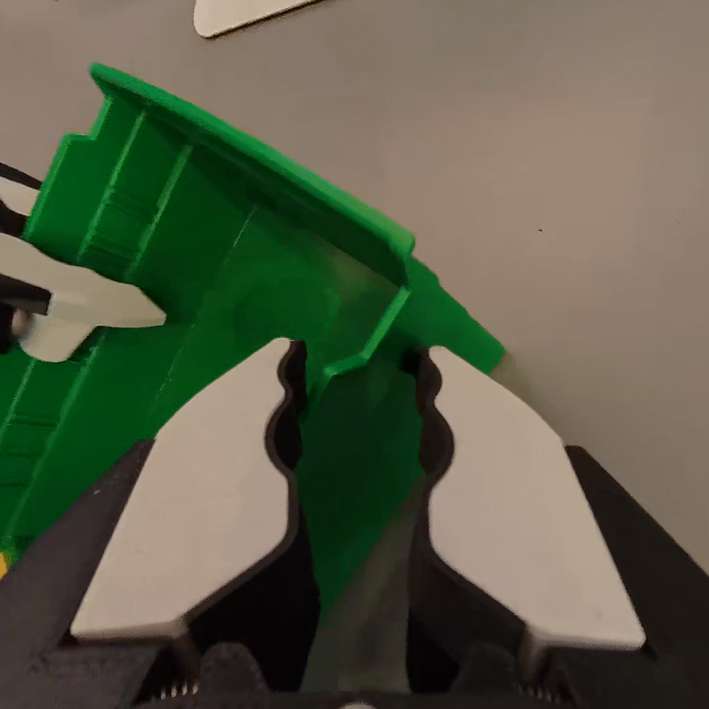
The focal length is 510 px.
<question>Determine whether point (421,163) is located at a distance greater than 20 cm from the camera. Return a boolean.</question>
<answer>True</answer>
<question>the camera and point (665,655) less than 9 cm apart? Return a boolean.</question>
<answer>True</answer>
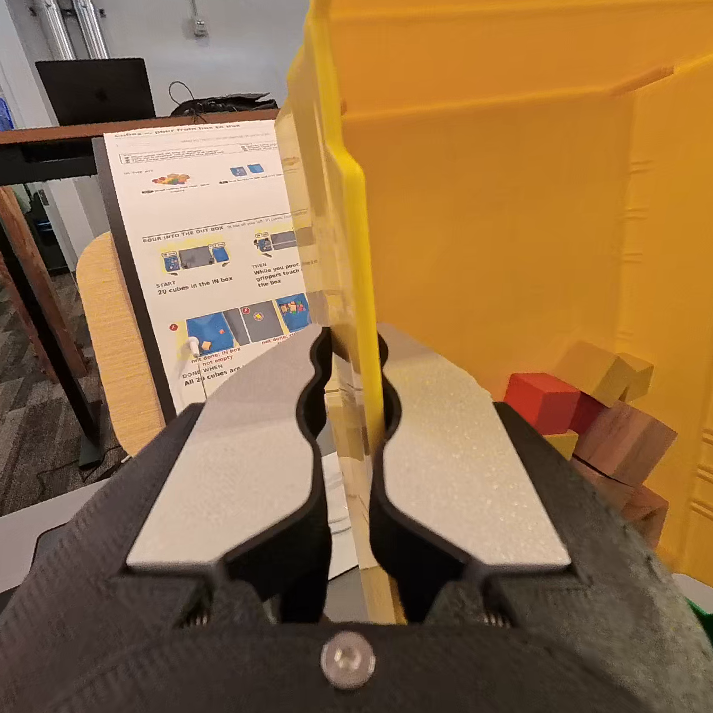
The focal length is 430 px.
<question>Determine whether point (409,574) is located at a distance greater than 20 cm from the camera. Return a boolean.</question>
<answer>False</answer>
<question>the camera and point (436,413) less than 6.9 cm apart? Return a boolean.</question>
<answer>False</answer>
